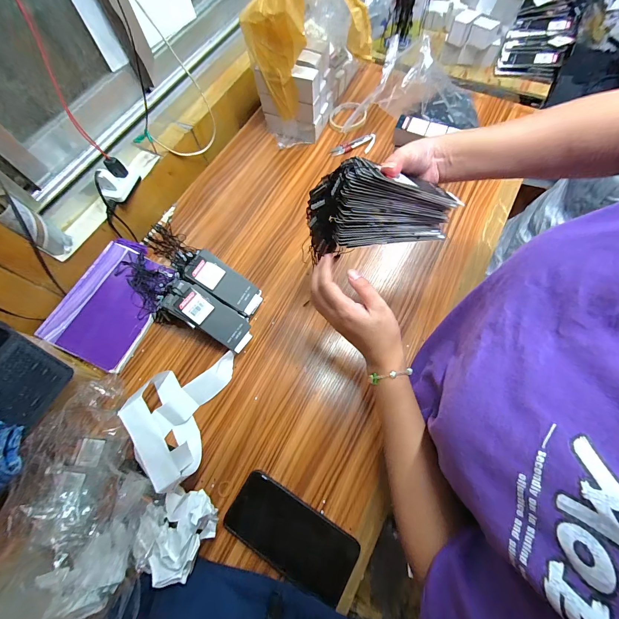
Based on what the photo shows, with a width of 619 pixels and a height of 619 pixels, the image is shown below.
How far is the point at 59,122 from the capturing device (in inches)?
18.68

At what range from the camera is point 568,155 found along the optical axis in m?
0.314

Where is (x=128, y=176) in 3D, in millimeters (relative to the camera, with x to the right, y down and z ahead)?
(-331, -243, 538)

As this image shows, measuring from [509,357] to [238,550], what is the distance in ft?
1.370

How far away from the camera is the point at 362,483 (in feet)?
1.393

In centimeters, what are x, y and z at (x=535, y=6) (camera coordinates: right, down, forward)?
(57.6, -77.1, 74.9)

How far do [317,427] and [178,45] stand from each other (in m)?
0.772

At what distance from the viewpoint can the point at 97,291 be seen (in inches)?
20.51

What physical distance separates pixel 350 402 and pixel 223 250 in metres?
0.371

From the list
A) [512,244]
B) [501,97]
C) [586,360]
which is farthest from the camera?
[512,244]

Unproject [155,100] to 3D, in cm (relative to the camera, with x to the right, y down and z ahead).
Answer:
(-29.8, -40.4, 56.9)

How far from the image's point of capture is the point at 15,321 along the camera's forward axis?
0.453 meters

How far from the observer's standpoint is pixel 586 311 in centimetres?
19.0

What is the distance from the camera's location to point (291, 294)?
1.743ft

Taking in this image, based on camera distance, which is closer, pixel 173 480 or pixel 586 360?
pixel 586 360

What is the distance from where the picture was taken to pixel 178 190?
638 millimetres

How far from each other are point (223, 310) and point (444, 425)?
34.7 centimetres

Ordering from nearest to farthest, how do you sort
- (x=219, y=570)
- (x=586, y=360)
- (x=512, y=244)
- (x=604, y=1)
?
(x=586, y=360), (x=219, y=570), (x=512, y=244), (x=604, y=1)

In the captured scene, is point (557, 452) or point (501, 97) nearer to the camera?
point (557, 452)

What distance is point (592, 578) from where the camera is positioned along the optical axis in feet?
0.423

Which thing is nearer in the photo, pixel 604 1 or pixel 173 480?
pixel 173 480

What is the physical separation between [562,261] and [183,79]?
70.2 cm

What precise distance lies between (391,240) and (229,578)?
0.459 metres
